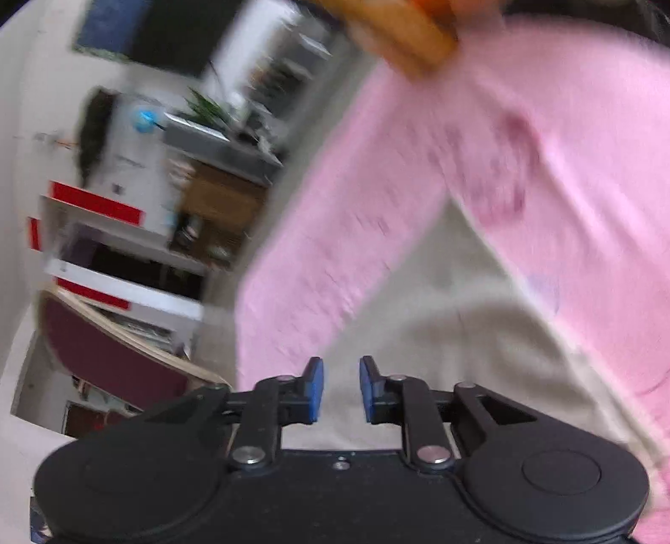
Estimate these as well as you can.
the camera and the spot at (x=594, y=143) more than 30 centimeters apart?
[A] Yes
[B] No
B
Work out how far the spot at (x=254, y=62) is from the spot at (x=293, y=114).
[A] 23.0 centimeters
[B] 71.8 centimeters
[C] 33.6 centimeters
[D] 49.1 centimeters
D
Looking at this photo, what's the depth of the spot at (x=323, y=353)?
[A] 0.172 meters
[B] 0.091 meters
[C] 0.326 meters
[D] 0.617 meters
C
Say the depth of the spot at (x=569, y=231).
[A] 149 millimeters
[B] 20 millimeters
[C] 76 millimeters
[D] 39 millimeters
A
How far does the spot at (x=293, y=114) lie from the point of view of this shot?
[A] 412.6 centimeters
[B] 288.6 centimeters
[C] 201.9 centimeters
C
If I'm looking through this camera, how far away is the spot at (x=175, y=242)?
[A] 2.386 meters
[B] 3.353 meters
A
